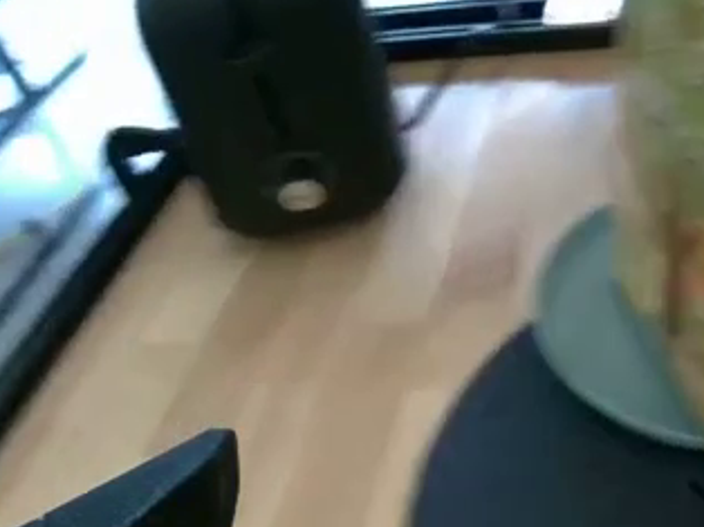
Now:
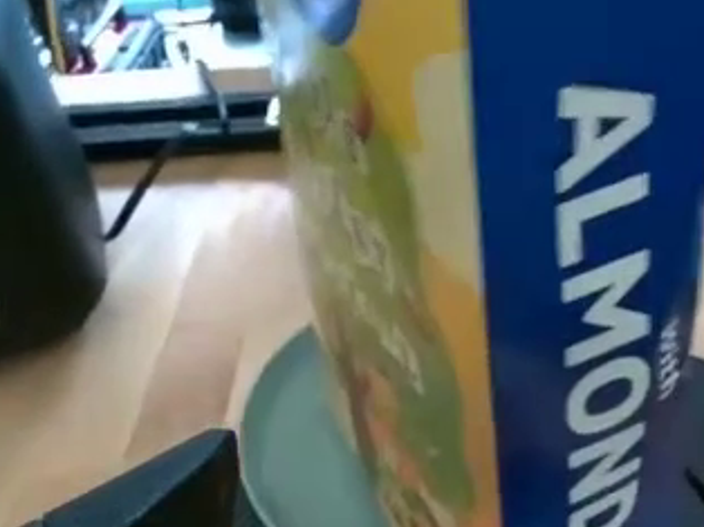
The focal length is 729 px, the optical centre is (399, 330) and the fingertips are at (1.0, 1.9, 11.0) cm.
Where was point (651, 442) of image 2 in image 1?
out of view
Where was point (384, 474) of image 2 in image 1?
[693, 326]
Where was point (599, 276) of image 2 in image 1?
out of view
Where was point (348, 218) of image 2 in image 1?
out of view
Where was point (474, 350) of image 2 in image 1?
out of view
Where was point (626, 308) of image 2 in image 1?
out of view
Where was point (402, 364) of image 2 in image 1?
out of view
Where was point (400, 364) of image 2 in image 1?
out of view
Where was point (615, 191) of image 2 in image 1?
out of view
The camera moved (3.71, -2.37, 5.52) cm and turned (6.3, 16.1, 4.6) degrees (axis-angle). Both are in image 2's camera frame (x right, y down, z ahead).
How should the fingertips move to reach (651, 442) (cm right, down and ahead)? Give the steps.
In image 1: out of view, so can't triangulate
Depth ≈ 15.9 cm
Right of the camera = (x − centre x) × depth / focal length = (651 − 399) × 15.9 / 729 = 5.5 cm
Down from the camera = (y − centre y) × depth / focal length = (442 − 330) × 15.9 / 729 = 2.4 cm
Offset = (right, down, depth) − fingertips = (5.5, 2.4, 15.9) − (1.0, 1.9, 11.0) = (4.5, 0.5, 4.9) cm
Between the fingers? no
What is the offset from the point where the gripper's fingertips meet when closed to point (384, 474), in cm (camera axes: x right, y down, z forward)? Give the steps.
In image 1: (693, 326)
Lens distortion: small
Corrected for the turn = (693, 326) rotated by (-6.3, -16.1, -4.6) degrees = (477, 390)
Shift in x = 477 − 384 = 93 px
Pixels from centre = 477 − 399 = 78 px
Depth = (focal length × move right − pixels from centre × move ahead) / shift = (729 × 3.71 − 78 × 5.52) / 93 = (2704.59 − 430.56) / 93 = 2274.03 / 93 = 24.5 cm
Right of the camera = (x − centre x) × depth / focal length = (384 − 399) × 24.5 / 729 = -0.5 cm
Down from the camera = (y − centre y) × depth / focal length = (474 − 330) × 24.5 / 729 = 4.8 cm
Offset = (right, down, depth) − fingertips = (-0.5, 4.8, 24.5) − (1.0, 1.9, 11.0) = (-1.5, 2.9, 13.5) cm
Between the fingers? no
